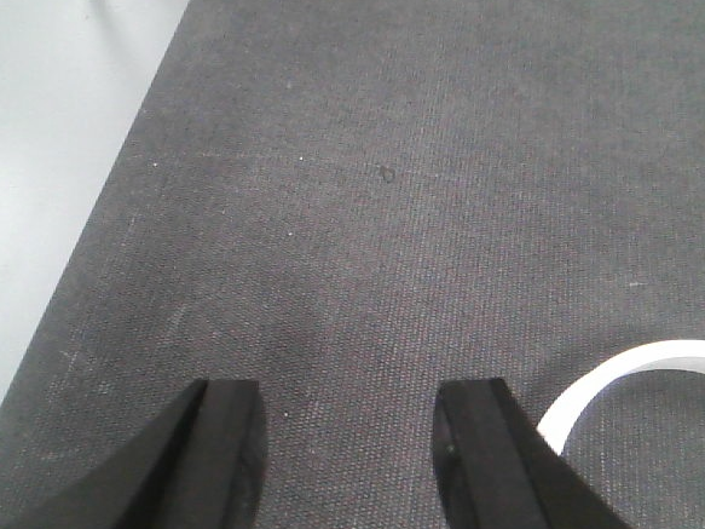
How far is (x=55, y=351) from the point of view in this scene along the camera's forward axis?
0.861 feet

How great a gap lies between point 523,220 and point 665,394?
0.334 feet

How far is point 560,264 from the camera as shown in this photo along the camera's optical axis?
298 mm

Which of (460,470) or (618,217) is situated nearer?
(460,470)

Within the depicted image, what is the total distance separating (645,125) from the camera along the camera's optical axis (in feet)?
1.121

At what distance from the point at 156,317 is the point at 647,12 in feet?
1.157

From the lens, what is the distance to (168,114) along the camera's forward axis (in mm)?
320

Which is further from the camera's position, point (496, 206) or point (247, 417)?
point (496, 206)

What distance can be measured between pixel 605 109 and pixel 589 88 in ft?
0.054

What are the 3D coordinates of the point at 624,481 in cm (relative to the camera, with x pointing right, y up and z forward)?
(11.4, -9.1, 25.6)

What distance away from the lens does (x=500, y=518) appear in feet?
0.241

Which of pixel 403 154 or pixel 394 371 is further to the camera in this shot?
pixel 403 154

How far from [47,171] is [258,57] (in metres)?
0.807

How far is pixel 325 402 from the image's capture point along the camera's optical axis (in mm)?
260

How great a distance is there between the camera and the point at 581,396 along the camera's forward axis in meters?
0.249

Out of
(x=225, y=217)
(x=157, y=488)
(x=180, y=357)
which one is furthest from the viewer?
(x=225, y=217)

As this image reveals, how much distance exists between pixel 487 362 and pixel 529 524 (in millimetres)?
205

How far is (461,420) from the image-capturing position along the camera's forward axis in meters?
0.093

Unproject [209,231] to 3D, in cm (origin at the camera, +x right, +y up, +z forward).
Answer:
(-7.0, 1.6, 29.1)

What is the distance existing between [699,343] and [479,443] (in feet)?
0.712

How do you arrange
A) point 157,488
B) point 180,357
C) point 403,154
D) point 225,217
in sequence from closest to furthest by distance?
point 157,488
point 180,357
point 225,217
point 403,154

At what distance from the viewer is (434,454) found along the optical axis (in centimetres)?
10.5

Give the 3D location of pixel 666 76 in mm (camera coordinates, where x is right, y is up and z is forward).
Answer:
(188, 113, 360)
